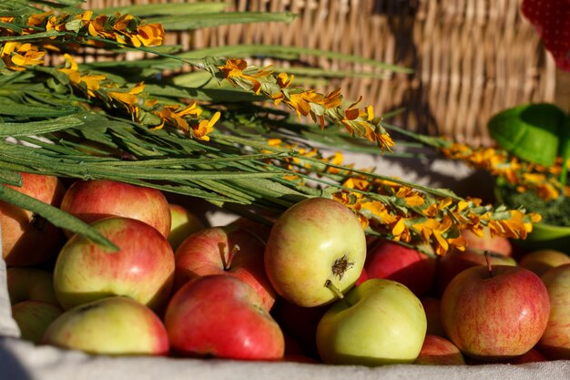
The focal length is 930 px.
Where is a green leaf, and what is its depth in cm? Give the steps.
Pixel: (218, 19)
Endpoints: (148, 21), (294, 15)
Apparent size = √((294 − 148)² + (21 − 15)²) = 146 px
Physical size ≈ 11.8 cm
Distance = focal length × physical size ÷ apparent size = 930 × 11.8 ÷ 146 = 75.2 cm
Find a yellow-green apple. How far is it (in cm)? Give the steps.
Pixel: (109, 329)
Endpoints: (47, 327), (166, 331)
Apparent size = √((166 − 47)² + (331 − 327)²) = 119 px
Physical size ≈ 6.4 cm
Distance = focal length × physical size ÷ apparent size = 930 × 6.4 ÷ 119 = 50.0 cm
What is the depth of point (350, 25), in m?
0.933
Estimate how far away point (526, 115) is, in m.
0.833
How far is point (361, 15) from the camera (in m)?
0.938
